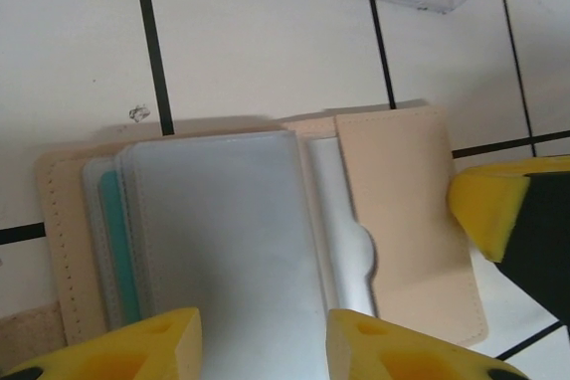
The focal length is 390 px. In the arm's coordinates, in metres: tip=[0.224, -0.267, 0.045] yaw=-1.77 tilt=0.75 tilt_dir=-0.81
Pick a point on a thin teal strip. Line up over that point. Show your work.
Thin teal strip: at (116, 241)
Where the gripper would land: (222, 308)
Offset right in the picture ≈ -0.029 m
Offset up in the picture ≈ 0.020 m
Picture right, in the arm's axes = (cos(yaw), sin(yaw)) = (cos(-1.77), sin(-1.77)) = (-0.198, -0.980)
Picture up, in the arm's axes = (-sin(yaw), cos(yaw)) = (0.980, -0.198)
Move = offset right × picture right + offset up × picture up = -0.029 × (-0.198, -0.980) + 0.020 × (0.980, -0.198) = (0.025, 0.024) m
New position = tip + move = (0.224, -0.267) + (0.025, 0.024) = (0.249, -0.243) m
Length of the move = √(0.025² + 0.024²) = 0.035 m
Lined up already (within 0.02 m)? 0.035 ≥ 0.02, so no
